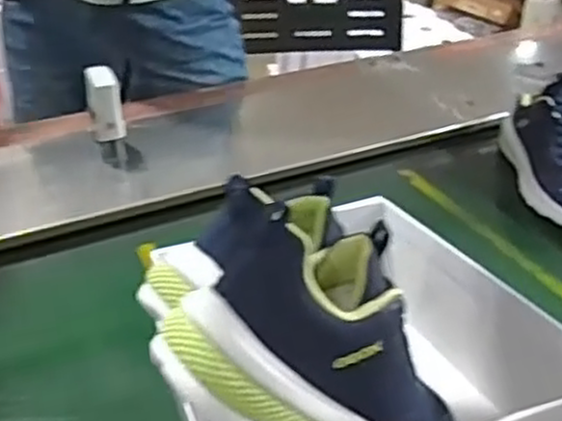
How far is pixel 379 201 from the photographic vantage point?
2.323ft

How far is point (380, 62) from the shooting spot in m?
1.241

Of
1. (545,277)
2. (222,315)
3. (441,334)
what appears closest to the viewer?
(222,315)

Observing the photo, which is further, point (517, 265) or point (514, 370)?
point (517, 265)

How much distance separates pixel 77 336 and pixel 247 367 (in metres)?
0.440

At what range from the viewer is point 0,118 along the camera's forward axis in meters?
1.398

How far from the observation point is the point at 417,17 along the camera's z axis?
2190 mm

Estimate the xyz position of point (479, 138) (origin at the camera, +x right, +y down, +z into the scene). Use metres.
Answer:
(0.292, -0.107, 1.088)

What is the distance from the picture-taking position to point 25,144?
98.7cm

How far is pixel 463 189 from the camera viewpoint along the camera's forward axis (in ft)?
3.329

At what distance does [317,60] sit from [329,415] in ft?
5.888

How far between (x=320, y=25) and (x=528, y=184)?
0.795m

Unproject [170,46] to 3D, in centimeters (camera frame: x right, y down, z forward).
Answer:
(-16.4, -24.4, 109.5)

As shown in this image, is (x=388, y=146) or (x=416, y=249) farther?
(x=388, y=146)

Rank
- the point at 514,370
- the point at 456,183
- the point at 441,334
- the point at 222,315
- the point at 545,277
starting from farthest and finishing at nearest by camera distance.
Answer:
the point at 456,183, the point at 545,277, the point at 441,334, the point at 514,370, the point at 222,315

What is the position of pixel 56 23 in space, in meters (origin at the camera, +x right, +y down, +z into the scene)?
(-0.344, -0.288, 1.134)

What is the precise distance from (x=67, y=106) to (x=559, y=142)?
73.9 centimetres

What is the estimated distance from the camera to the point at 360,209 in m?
0.709

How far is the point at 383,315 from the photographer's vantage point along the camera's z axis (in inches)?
17.46

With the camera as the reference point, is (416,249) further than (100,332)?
No

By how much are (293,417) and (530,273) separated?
0.454 meters

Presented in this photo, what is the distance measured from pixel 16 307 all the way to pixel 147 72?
45.0 centimetres

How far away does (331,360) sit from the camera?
42.7 cm
